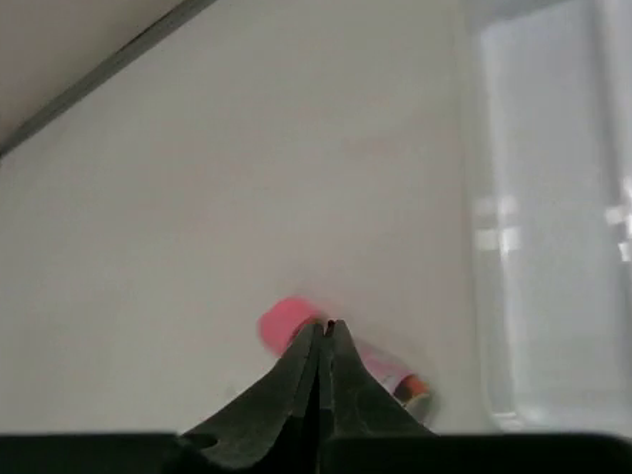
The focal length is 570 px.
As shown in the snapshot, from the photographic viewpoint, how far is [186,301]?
48.6cm

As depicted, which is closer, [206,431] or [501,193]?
[206,431]

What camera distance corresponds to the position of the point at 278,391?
9.4 centimetres

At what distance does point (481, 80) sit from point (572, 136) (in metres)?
0.074

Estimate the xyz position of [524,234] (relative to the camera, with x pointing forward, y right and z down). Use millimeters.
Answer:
(321, 121, -1)

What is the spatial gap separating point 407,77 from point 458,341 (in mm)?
189

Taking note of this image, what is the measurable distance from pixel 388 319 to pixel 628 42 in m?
0.214

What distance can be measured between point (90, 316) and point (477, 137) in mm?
413

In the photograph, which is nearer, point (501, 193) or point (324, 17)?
point (501, 193)

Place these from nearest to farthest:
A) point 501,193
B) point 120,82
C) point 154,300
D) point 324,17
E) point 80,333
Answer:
1. point 501,193
2. point 324,17
3. point 154,300
4. point 80,333
5. point 120,82

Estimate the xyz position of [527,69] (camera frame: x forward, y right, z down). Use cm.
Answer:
(34.3, 13.0, -10.3)

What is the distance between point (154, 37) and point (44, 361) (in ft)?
1.180

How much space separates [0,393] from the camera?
25.14 inches

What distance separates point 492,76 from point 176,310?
316mm

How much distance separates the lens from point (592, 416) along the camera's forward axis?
0.908 ft

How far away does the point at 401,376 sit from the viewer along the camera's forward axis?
317 millimetres

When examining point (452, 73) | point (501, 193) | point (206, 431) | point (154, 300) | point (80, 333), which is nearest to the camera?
point (206, 431)

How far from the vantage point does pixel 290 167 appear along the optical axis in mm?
448

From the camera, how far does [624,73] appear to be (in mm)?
306

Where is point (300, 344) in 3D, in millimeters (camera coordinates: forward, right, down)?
(123, -3, 23)

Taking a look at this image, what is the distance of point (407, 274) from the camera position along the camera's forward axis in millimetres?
364

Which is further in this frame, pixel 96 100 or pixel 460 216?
pixel 96 100

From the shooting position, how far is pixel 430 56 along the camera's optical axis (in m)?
0.392
